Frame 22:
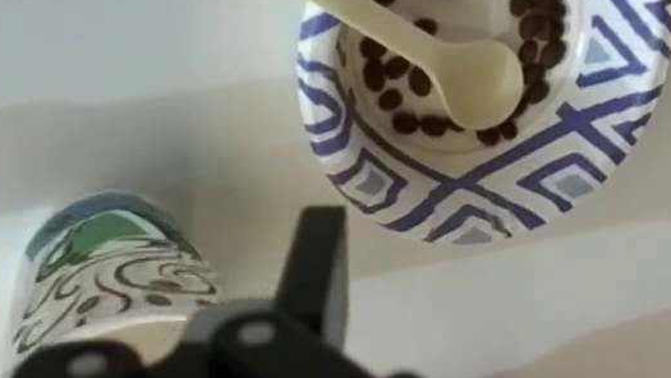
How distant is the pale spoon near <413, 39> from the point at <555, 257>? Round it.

~0.15 m

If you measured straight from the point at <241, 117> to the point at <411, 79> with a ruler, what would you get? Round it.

~0.07 m

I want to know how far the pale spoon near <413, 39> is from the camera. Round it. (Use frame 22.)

~0.32 m

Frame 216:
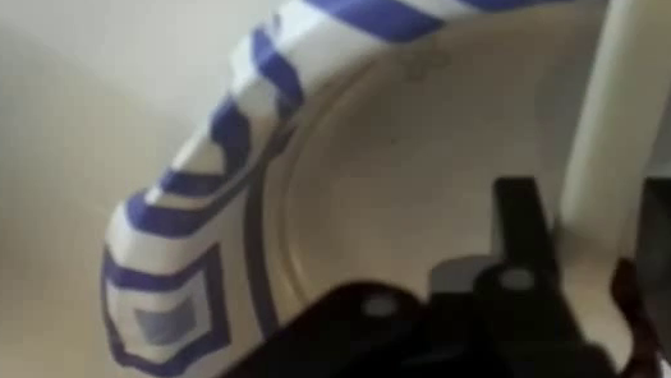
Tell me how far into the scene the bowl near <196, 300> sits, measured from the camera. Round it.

~0.16 m

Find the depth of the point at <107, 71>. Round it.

~0.17 m

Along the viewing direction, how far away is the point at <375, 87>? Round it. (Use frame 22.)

~0.36 m

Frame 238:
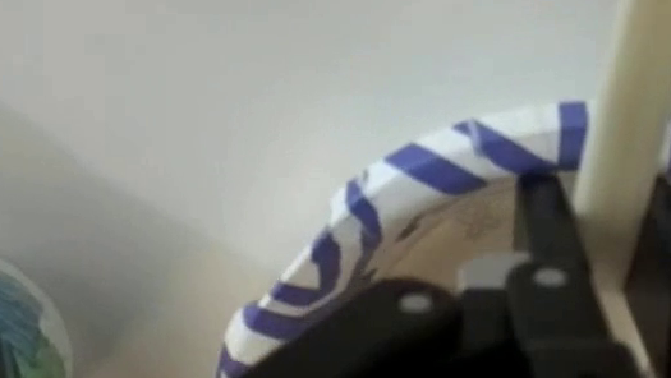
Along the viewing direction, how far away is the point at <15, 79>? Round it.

~0.21 m

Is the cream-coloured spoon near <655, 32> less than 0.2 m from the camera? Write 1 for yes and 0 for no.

1

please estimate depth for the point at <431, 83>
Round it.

~0.20 m

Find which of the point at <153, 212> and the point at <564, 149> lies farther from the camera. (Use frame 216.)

the point at <564, 149>

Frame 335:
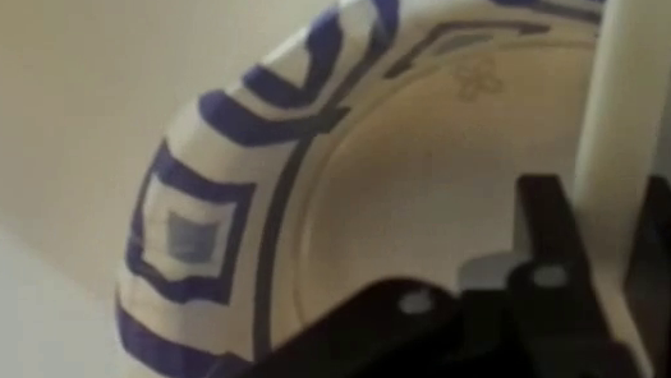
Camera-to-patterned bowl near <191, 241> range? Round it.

~0.16 m

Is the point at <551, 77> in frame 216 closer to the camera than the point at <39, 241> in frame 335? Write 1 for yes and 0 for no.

1

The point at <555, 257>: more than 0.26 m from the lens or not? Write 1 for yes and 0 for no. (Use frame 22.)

1

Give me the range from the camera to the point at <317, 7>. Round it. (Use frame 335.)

~0.18 m

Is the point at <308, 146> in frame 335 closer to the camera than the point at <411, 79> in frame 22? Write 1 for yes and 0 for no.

1

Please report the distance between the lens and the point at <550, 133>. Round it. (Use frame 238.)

~0.16 m

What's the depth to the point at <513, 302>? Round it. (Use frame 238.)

~0.12 m

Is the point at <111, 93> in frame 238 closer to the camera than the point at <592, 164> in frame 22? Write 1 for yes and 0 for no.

1

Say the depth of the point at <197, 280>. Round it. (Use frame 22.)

~0.28 m

